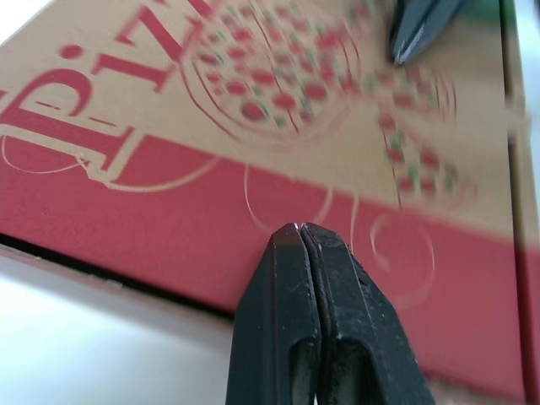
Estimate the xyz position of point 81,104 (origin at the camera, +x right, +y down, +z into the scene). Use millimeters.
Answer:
(-68, -36, 120)

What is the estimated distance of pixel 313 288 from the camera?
0.216 ft

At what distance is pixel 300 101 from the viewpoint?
12.9 centimetres

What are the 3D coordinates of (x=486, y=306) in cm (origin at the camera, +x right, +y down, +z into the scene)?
(5.9, 2.8, 9.1)

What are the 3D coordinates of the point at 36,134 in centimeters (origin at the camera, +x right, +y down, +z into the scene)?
(-7.9, -2.3, 11.2)

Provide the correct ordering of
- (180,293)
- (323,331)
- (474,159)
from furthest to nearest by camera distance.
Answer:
(474,159), (180,293), (323,331)

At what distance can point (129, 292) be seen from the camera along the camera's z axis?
0.097 meters

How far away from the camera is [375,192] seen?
111mm

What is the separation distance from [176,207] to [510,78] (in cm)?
15.3

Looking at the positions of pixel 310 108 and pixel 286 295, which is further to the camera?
pixel 310 108

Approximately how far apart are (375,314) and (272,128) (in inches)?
3.10

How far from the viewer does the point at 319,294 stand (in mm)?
64

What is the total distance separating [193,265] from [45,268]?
4.7 cm

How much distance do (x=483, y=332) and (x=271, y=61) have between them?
120 mm

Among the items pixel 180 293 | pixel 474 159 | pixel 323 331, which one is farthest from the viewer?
pixel 474 159

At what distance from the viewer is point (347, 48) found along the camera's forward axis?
0.476ft

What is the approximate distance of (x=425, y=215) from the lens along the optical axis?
0.350 ft

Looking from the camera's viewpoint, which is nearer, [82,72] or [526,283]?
[526,283]

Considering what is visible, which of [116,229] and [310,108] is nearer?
[116,229]

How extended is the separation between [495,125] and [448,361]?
95 mm

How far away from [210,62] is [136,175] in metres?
0.060

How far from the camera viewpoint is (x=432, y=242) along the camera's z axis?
0.102m

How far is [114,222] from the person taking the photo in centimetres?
9.6
